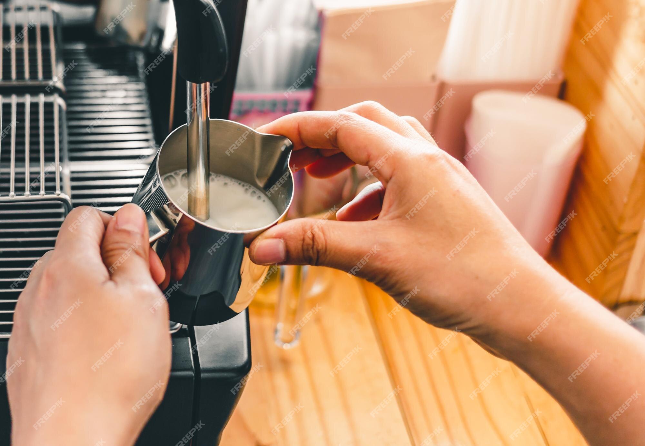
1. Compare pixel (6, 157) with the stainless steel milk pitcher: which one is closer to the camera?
The stainless steel milk pitcher
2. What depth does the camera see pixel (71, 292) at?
Approximately 40.3 centimeters
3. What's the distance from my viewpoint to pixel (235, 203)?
Approximately 46.7 centimeters
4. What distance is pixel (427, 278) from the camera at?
Approximately 47.0 centimeters
